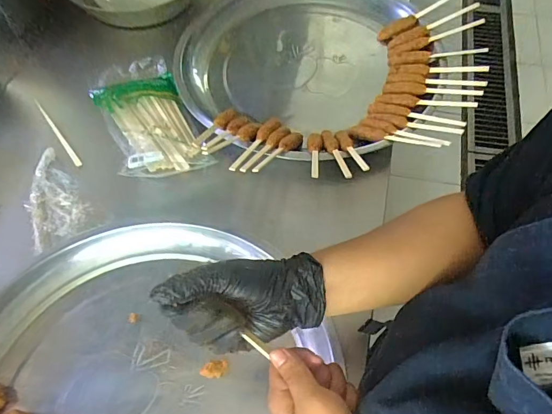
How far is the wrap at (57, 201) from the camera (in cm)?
64.3
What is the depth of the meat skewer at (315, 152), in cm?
65.2
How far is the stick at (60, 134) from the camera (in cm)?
70.5
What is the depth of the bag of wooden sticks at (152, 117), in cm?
70.5
